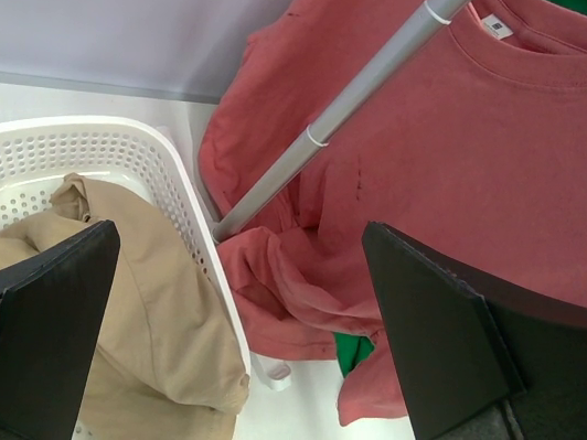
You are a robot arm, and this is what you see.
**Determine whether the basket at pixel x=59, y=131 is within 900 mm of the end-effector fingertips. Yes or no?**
Yes

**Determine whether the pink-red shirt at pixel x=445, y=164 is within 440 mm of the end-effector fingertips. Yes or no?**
Yes

